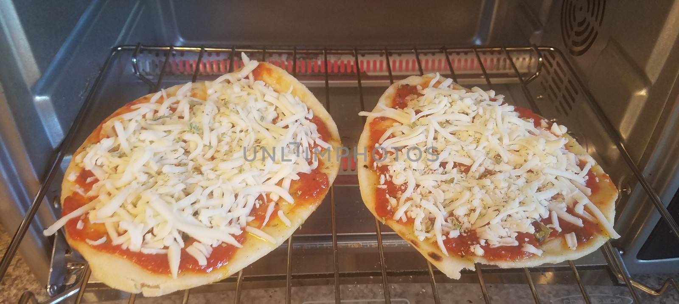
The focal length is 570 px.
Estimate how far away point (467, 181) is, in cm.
34.3
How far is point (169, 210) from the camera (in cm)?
30.5
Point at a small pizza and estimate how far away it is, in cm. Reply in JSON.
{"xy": [197, 179], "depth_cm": 32.7}
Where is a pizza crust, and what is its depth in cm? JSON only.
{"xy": [253, 243], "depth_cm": 31.9}
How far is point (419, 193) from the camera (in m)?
0.340
